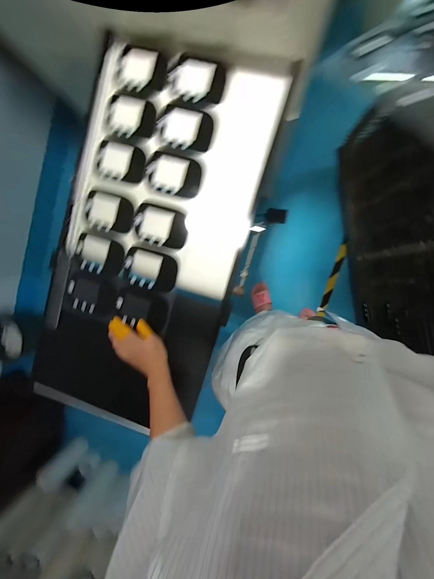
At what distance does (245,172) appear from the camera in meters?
0.494

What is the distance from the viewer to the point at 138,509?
19.0cm

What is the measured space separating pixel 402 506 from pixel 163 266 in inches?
19.37

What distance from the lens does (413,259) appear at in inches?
28.29

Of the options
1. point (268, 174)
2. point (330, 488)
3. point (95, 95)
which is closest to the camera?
point (330, 488)

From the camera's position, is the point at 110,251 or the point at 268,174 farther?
the point at 268,174

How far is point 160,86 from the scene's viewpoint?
511 mm

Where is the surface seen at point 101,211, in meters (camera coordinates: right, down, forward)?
(-0.275, -0.186, 0.540)

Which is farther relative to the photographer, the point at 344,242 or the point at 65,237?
the point at 344,242

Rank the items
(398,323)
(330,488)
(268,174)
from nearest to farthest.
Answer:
(330,488), (398,323), (268,174)

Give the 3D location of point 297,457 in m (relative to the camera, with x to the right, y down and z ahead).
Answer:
(0.060, 0.124, 0.168)

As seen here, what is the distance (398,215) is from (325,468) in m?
0.893

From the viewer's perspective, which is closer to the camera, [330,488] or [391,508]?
[391,508]

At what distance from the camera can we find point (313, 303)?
1267 mm

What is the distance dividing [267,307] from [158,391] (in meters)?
0.887

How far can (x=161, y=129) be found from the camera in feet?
1.678

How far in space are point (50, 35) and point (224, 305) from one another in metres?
0.801

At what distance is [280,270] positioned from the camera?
125.0cm

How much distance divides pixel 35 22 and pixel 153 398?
3.033 feet

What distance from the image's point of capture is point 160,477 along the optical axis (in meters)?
0.213

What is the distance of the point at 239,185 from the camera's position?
19.85 inches

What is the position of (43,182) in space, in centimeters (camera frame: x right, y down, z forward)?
(-96.5, -59.4, 126.3)

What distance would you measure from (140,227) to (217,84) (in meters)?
0.352
